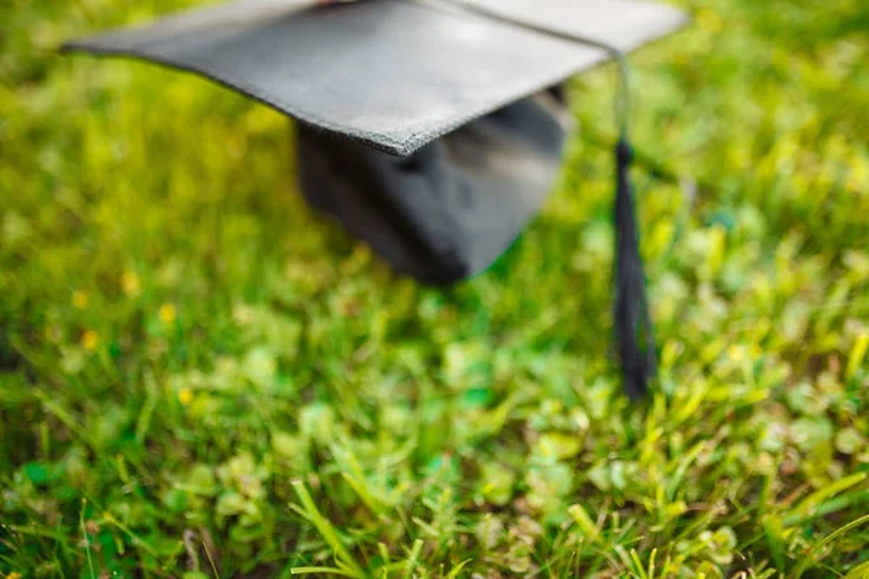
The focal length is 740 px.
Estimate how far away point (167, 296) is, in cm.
42.6
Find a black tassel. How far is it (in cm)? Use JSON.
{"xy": [632, 288], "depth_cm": 36.5}
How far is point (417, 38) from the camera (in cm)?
35.6
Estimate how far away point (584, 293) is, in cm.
42.7
